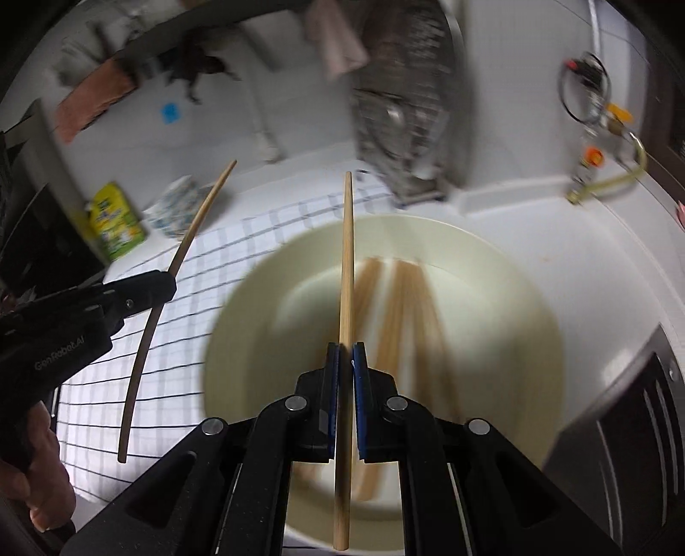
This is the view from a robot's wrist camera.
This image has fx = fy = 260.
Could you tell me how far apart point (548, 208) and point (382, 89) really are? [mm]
approx 355 millimeters
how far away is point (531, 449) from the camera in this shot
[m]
I'd say 0.128 meters.
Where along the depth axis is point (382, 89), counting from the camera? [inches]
Roughly 12.5 inches.
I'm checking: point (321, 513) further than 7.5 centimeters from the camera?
Yes.
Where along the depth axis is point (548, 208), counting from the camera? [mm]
It's 355 millimeters away.
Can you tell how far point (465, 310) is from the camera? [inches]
About 9.5 inches.
